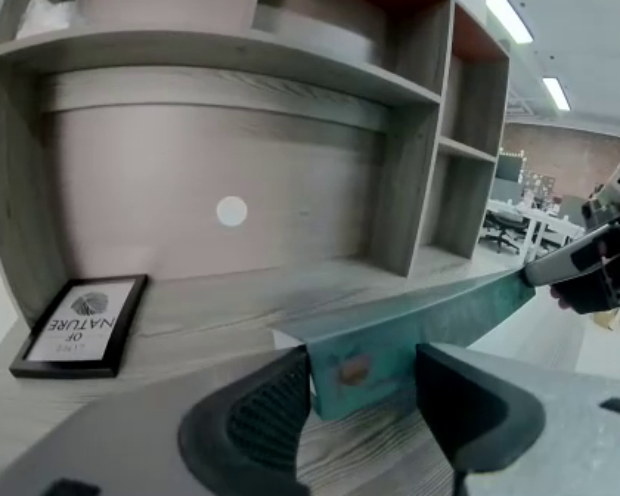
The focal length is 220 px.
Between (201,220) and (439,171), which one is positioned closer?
(201,220)

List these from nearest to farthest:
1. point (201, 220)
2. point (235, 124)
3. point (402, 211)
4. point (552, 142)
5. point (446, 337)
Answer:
point (446, 337), point (235, 124), point (201, 220), point (402, 211), point (552, 142)

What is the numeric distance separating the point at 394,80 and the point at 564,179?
561.6 cm

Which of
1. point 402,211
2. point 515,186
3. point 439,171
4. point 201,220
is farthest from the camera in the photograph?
point 515,186

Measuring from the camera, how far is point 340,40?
305mm

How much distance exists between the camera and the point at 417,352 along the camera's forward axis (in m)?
0.09

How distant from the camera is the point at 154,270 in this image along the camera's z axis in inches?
14.01

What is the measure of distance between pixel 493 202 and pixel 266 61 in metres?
2.63

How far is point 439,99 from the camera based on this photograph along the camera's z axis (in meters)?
0.28

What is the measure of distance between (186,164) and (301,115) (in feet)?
0.65

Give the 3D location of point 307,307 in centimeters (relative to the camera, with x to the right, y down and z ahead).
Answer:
(-0.5, 8.7, 32.4)

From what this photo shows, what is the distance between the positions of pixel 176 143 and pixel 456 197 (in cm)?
63.4

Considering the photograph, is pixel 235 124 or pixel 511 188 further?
pixel 511 188

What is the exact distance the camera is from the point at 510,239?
2.80 m

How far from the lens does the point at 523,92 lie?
7.560ft

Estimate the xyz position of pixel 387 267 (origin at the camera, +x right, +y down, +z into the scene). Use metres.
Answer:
(0.161, 0.043, 0.447)

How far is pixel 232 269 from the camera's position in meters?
0.41

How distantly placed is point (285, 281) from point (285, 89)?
317 mm

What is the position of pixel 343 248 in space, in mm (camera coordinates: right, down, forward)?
(72, 2, 482)

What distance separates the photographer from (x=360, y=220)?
18.55 inches

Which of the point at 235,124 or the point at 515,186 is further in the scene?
the point at 515,186

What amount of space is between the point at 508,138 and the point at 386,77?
5915 mm

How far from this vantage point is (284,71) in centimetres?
27.0
